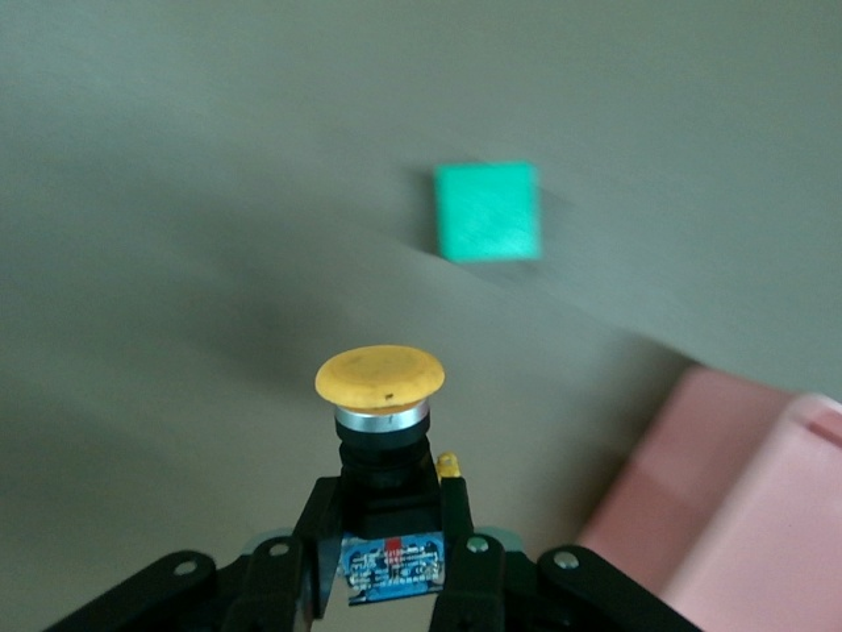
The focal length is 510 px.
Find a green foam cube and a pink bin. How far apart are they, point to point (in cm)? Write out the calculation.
Green foam cube: at (490, 217), depth ≈ 26.3 cm
Pink bin: at (720, 514), depth ≈ 24.9 cm
Difference across the image ≈ 18.6 cm
Depth difference = 26.3 − 24.9 = 1.4 cm
Straight-line distance = √(difference across the image² + depth difference²) = √(18.6² + 1.4²) = 18.7 cm
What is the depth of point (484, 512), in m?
0.345
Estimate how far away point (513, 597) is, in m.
0.106
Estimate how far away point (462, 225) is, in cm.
26.4
